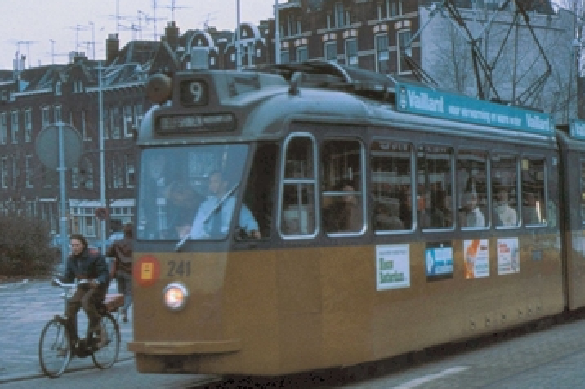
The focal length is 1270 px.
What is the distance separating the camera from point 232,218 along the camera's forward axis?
1080 centimetres

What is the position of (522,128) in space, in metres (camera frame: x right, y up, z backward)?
(2.88, 0.83, -15.77)

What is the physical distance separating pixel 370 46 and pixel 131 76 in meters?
17.1

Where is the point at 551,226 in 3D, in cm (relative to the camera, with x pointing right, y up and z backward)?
(342, -42, -1660)

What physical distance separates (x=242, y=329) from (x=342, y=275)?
1160 millimetres

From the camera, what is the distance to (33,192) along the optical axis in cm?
7705

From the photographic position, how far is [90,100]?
258 ft

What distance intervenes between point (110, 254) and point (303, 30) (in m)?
54.2

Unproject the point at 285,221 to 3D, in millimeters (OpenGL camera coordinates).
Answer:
(-64, -235, -11040)

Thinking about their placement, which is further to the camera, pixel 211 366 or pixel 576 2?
pixel 576 2

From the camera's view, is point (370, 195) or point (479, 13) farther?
point (479, 13)

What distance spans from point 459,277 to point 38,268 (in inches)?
767

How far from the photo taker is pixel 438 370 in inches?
496

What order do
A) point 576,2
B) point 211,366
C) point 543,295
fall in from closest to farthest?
1. point 211,366
2. point 543,295
3. point 576,2

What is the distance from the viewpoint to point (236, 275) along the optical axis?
10798 mm

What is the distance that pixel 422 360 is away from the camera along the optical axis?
13.7m

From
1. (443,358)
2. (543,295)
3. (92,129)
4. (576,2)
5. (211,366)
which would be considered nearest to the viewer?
(211,366)

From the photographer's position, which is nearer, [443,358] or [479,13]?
[443,358]

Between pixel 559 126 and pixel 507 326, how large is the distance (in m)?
3.97

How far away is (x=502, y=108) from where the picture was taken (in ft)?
49.8

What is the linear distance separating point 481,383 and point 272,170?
8.87ft

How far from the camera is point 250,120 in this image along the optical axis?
1096cm

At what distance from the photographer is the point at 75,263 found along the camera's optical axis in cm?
1420
